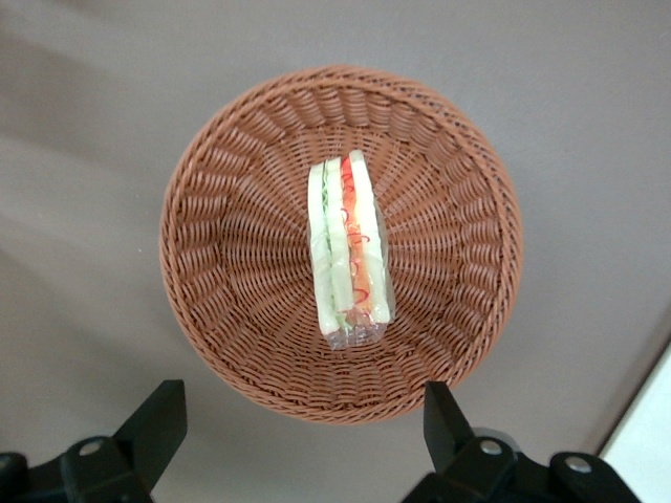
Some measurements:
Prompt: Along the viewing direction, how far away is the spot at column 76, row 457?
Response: It's about 10.0cm away.

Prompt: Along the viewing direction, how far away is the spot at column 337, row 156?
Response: It's about 35.2cm away.

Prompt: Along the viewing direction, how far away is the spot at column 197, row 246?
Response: It's about 35.9cm away.

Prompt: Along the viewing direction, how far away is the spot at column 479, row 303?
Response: It's about 33.9cm away.

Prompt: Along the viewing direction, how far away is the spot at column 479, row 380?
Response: It's about 39.8cm away.

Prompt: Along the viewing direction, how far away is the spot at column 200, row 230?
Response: It's about 35.8cm away.

